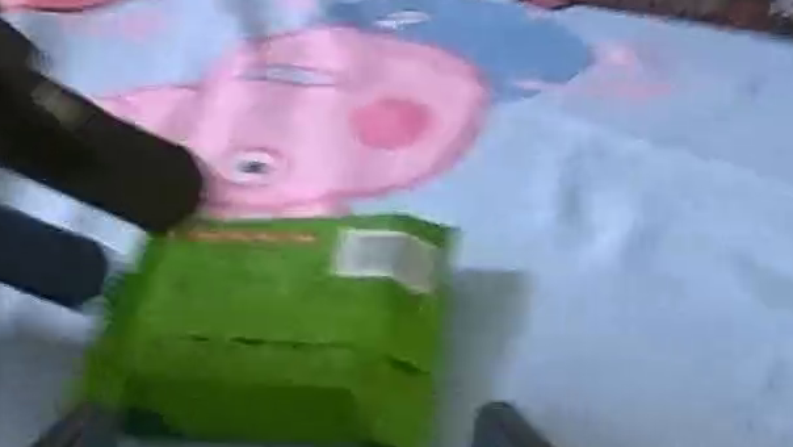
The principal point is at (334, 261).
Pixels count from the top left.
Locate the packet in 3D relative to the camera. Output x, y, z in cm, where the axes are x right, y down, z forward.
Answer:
(-0.4, 2.9, 20.7)
